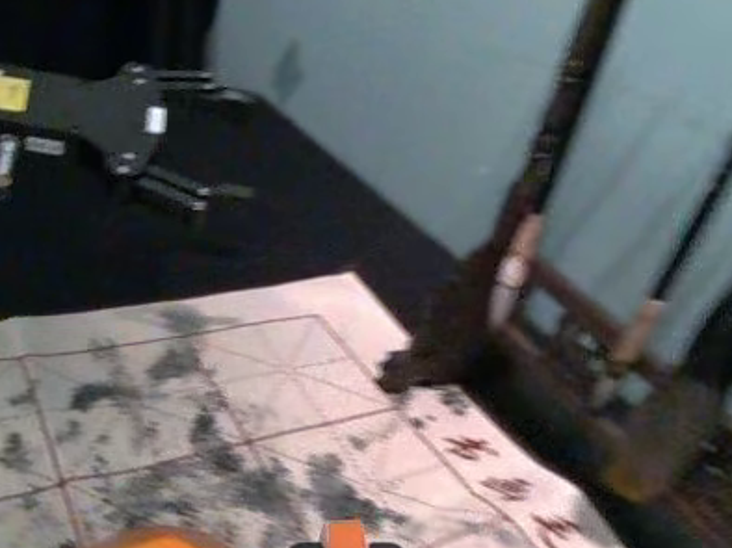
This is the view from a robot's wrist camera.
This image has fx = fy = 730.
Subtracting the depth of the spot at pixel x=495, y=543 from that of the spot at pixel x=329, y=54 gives 16.2 inches.
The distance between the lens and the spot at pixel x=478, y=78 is 23.3 inches.
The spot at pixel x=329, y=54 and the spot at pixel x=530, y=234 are 17.3 inches apart.
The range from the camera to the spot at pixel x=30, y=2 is 33.2 inches.
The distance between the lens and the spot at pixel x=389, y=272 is 22.7 inches.
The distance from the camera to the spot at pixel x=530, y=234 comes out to 15.4 inches.
